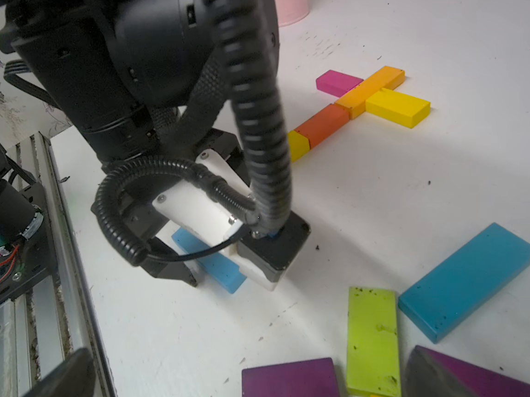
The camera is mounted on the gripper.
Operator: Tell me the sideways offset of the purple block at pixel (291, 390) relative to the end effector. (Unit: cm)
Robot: 2.8 cm to the right
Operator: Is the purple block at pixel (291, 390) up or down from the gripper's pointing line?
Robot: down
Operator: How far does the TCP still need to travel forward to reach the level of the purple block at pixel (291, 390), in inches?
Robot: 2.2 in
